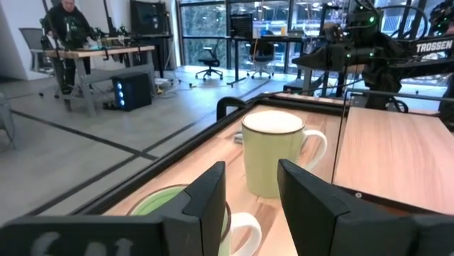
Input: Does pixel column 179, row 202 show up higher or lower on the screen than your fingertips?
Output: Pixel column 179, row 202 is lower in the camera image.
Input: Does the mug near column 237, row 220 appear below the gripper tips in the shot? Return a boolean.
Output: True.
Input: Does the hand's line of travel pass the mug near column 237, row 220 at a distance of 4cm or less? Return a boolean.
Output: False
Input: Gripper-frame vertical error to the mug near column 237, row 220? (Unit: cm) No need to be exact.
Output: Shift 9cm down.
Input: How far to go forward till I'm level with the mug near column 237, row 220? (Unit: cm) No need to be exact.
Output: That'd be 7cm.
